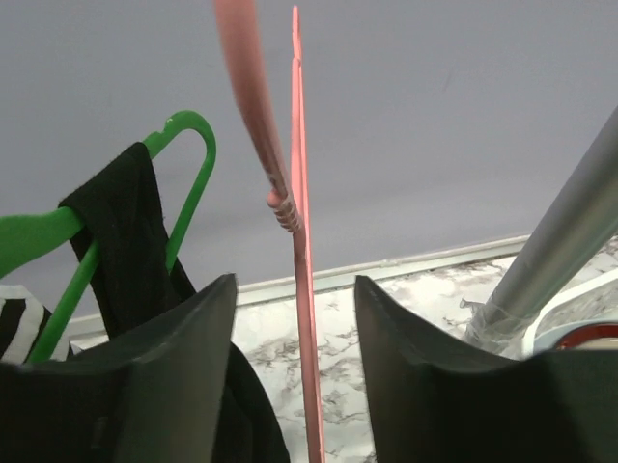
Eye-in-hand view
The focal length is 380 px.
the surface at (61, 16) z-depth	265 millimeters
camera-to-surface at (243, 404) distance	333 millimeters
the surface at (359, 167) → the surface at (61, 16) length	305 millimeters
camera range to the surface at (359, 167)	446 millimeters
